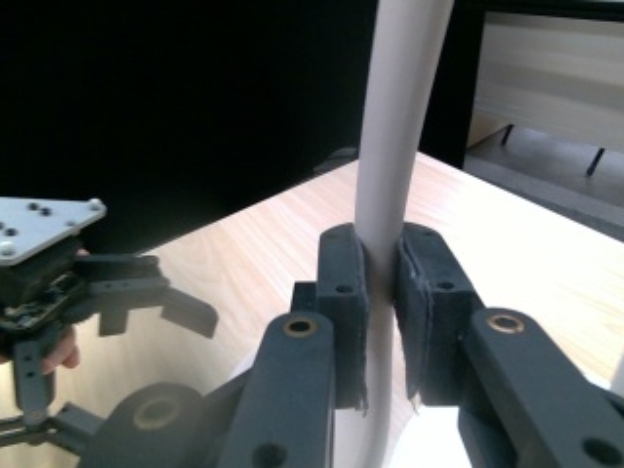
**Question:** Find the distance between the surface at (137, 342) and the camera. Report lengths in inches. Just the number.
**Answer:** 16.5

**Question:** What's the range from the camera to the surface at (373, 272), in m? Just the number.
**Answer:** 0.101

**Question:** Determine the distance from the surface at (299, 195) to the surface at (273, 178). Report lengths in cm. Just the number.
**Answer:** 30.0

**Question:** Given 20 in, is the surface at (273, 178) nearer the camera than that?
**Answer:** no

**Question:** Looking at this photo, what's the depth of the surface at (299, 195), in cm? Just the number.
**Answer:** 58.9

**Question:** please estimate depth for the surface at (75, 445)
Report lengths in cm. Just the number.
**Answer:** 20.8

